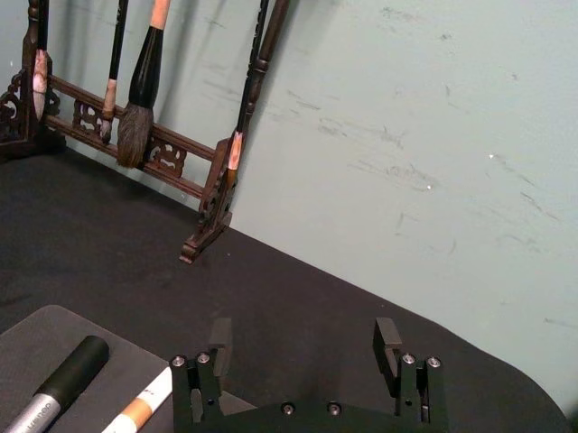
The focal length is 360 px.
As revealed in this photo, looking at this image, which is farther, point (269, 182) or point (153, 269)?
point (269, 182)

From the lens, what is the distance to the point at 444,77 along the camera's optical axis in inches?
12.84

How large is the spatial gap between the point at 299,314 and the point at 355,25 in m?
0.28

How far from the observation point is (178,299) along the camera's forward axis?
0.32 m

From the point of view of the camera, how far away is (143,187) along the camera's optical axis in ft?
1.50

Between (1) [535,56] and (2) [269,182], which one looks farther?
(2) [269,182]

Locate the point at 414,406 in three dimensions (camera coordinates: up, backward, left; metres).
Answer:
(-0.064, -0.120, -0.043)

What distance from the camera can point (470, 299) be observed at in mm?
393

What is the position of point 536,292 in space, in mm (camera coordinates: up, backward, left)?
(-80, -369, -262)

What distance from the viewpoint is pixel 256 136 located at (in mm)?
399

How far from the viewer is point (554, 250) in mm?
350

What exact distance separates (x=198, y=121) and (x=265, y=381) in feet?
0.95

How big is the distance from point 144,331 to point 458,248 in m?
0.32

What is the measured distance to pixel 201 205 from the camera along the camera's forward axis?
1.244 feet

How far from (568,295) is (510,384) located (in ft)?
0.36

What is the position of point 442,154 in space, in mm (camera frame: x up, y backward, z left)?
(62, -350, -153)

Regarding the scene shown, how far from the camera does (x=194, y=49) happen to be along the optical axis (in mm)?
386

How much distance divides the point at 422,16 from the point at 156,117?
305 millimetres

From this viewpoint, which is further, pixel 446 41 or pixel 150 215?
pixel 150 215

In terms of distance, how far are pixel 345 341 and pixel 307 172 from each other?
181mm

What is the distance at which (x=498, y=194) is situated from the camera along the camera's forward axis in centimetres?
34.7
